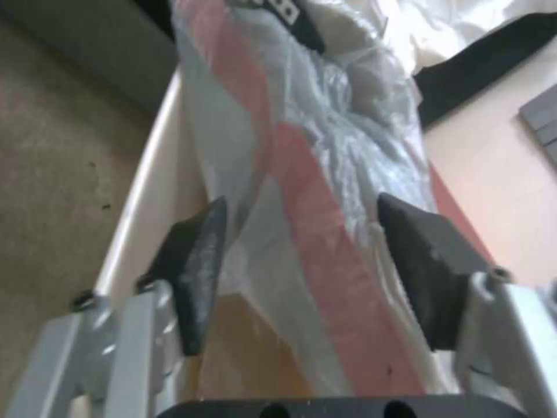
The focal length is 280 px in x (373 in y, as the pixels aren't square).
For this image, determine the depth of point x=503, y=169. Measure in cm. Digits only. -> 58.5
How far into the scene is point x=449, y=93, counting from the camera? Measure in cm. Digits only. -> 68.9
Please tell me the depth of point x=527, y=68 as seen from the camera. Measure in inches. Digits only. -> 24.3
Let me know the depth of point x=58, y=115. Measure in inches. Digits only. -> 19.4
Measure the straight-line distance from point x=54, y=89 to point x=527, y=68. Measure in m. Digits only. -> 0.969
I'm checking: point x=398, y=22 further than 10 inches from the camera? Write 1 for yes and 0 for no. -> 1
